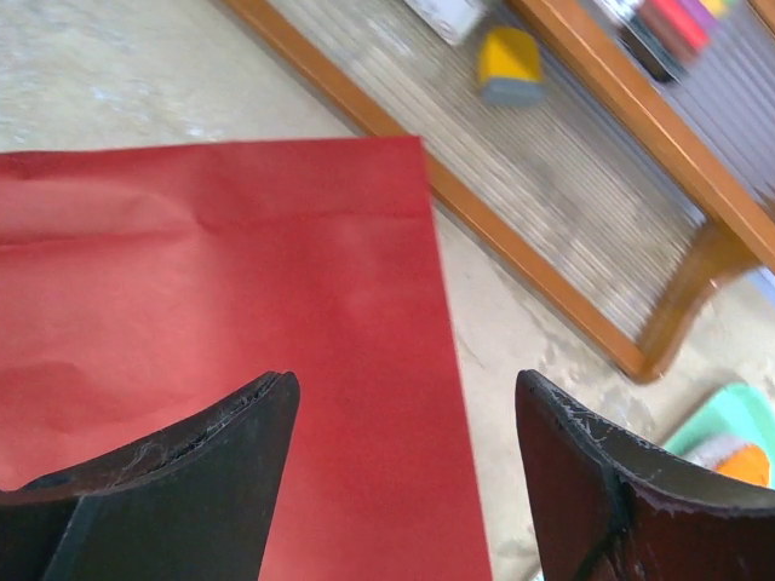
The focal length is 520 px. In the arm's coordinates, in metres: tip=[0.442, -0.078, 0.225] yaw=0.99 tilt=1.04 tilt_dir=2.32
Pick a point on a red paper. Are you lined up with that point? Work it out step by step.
Red paper: pixel (145, 272)
Spot straight below the gripper: (318, 376)
Error right in the picture ≈ -0.084 m
Error up in the picture ≈ 0.048 m
Picture right, in the arm's axes = (cos(yaw), sin(yaw)) = (cos(0.99), sin(0.99)) = (0.549, 0.836)
Picture up, in the arm's axes = (-sin(yaw), cos(yaw)) = (-0.836, 0.549)
Move = error right · picture right + error up · picture up = -0.084 · (0.549, 0.836) + 0.048 · (-0.836, 0.549) = (-0.086, -0.044) m
Goal = tip + move = (0.442, -0.078) + (-0.086, -0.044) = (0.356, -0.122) m
Distance to move = √((-0.086)² + (-0.044)²) = 0.097 m
Lined up (within 0.02 m)? 0.097 ≥ 0.02, so no
